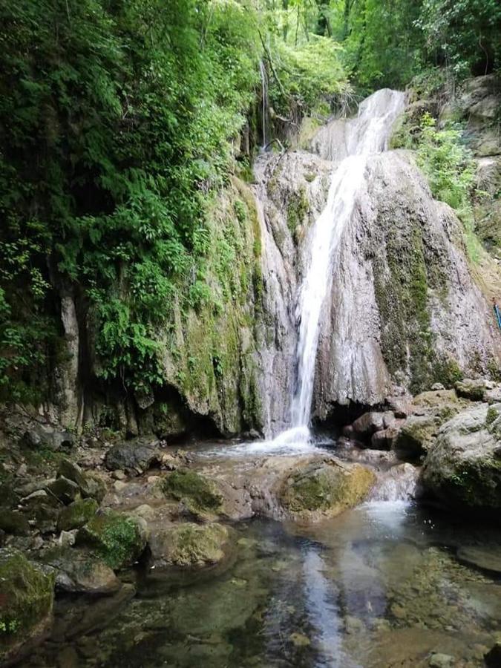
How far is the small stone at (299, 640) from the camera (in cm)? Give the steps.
Opposite edges: (288, 640), (310, 640)
Physical size: about 16.4 cm
Size in pixels = 310 - 288 = 22 px
Focal length: about 430 px
Distance = focal length * physical size / size in pixels = 430 * 16.4 / 22 = 320.5 cm
